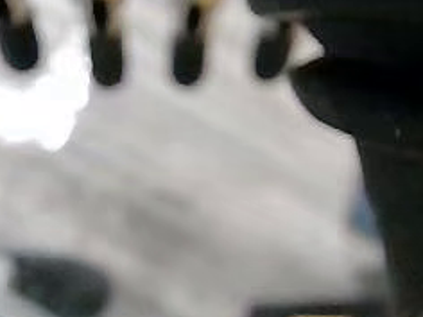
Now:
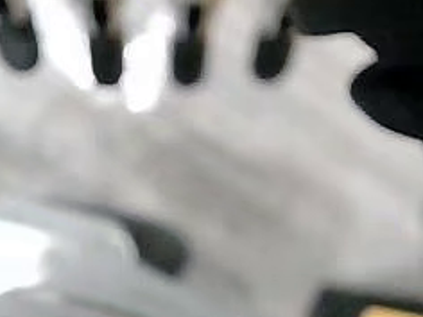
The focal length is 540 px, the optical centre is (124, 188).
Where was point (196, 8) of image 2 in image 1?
on the gripper
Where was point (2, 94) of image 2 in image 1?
out of view
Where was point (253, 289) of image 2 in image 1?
[179, 316]
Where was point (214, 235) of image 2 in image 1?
[133, 265]
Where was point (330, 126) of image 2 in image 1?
[237, 145]
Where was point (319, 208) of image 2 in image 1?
[236, 227]
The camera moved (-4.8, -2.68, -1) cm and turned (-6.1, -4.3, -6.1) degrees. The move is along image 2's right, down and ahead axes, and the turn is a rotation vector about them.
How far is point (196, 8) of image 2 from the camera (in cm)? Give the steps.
Same point in image 1: it moves with the camera, so can't triangulate
Depth by eye ≈ 17.4 cm
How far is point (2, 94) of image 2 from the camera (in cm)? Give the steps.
Same point in image 1: out of view, so can't triangulate
Depth by eye ≈ 54.7 cm
